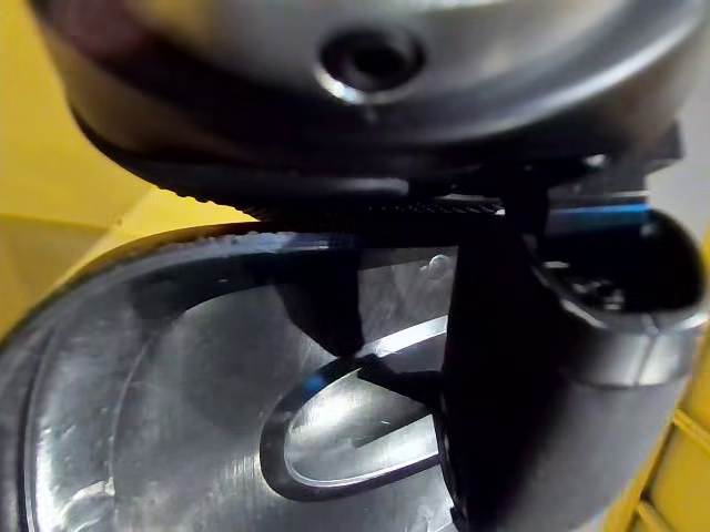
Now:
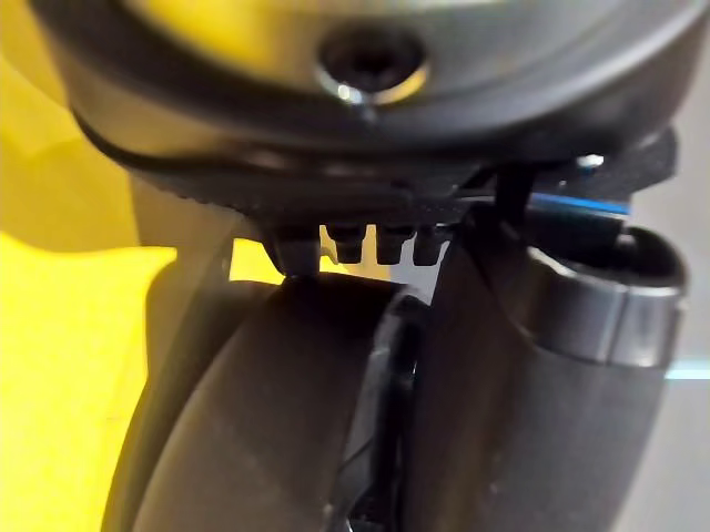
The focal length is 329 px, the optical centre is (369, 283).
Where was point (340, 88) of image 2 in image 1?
moved
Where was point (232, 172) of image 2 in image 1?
on the gripper
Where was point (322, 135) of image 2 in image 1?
on the gripper
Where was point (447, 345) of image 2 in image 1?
on the gripper
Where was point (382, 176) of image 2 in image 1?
on the gripper
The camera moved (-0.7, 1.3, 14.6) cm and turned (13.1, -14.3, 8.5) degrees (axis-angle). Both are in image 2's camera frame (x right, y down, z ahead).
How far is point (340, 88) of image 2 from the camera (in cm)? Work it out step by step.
In image 1: it moved, so can't triangulate
Estimated depth ≈ 4.3 cm
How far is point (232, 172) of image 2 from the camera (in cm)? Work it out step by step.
In image 1: it moves with the camera, so can't triangulate
Estimated depth ≈ 5.7 cm
